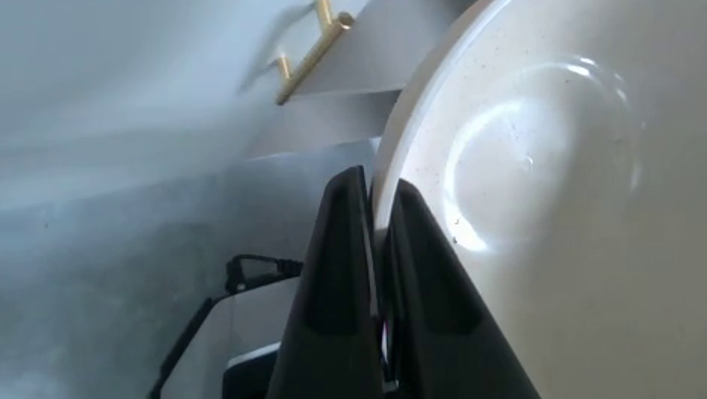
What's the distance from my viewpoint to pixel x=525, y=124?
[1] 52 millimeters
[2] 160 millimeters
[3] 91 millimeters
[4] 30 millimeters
[2]
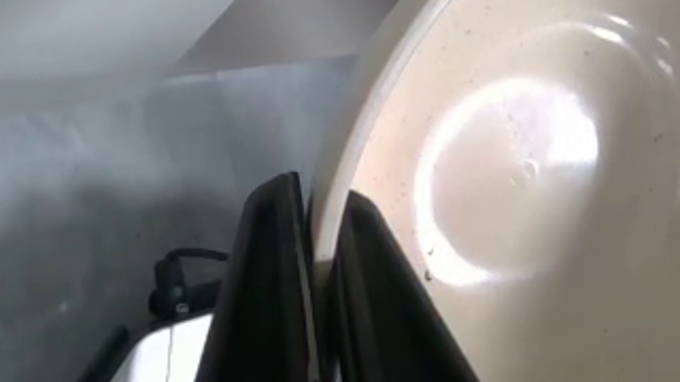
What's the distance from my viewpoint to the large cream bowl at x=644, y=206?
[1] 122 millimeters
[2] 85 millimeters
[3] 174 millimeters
[3]
